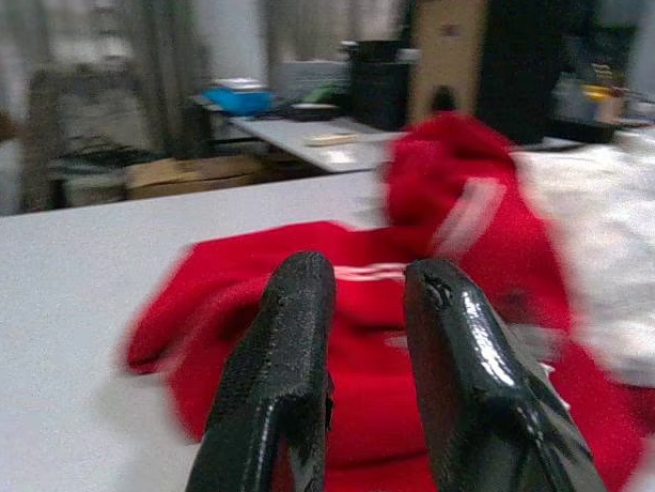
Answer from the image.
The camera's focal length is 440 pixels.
- What's the camera's distance to the surface at (425, 86)?
- It's roughly 1.019 m from the lens.
- What's the camera's distance to the surface at (529, 19)?
- It's roughly 0.874 m from the lens.
- What's the camera's distance to the surface at (516, 163)?
- It's roughly 0.292 m from the lens.
